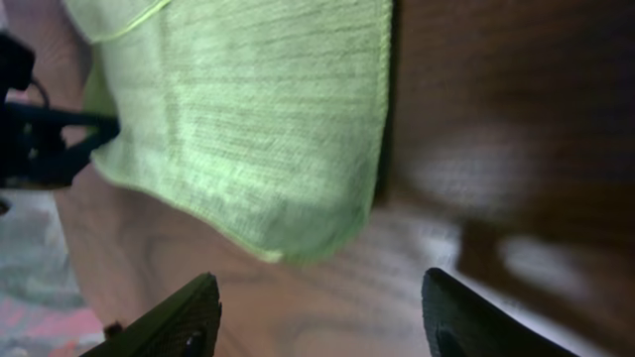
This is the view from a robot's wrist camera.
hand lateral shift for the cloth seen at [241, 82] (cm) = 3.5 to the left
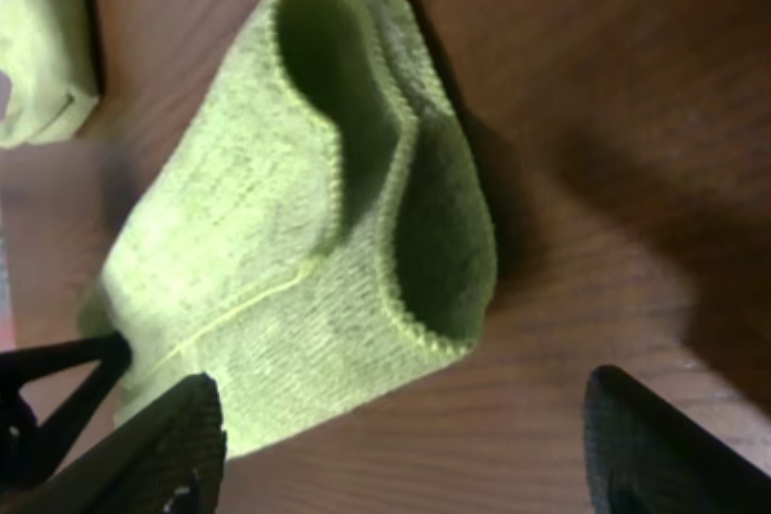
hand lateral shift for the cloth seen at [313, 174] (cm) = 1.9 to the left
